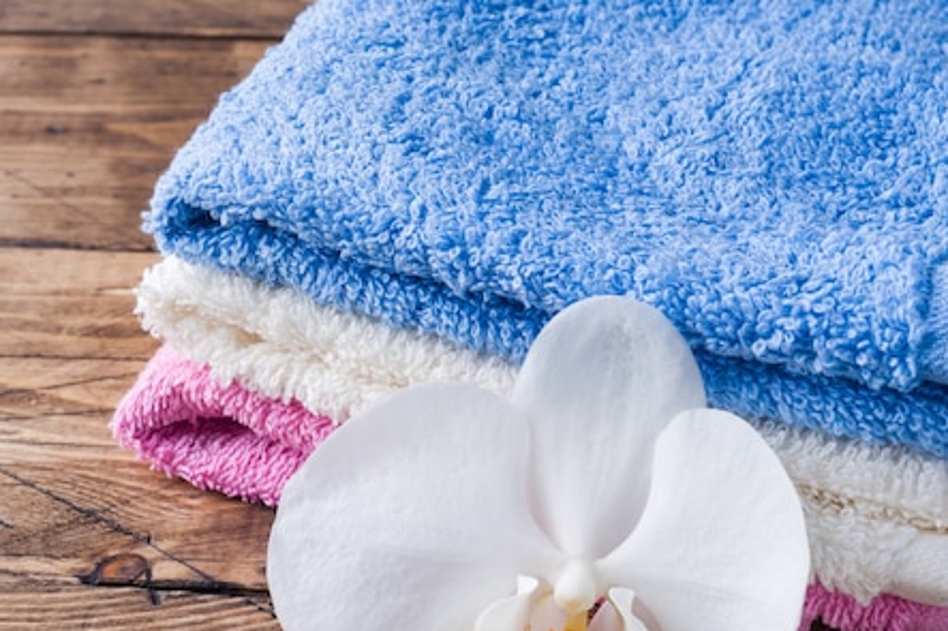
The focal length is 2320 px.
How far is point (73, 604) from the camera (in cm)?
47.4
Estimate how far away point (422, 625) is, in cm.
42.0
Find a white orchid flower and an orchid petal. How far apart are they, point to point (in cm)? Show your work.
White orchid flower: pixel (553, 567), depth ≈ 41.9 cm
Orchid petal: pixel (720, 576), depth ≈ 40.7 cm
Gap across the image ≈ 2.8 cm
Depth gap = 41.9 − 40.7 = 1.2 cm
Straight-line distance = √(gap across the image² + depth gap²) = √(2.8² + 1.2²) = 3.0 cm
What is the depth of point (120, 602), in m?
0.475
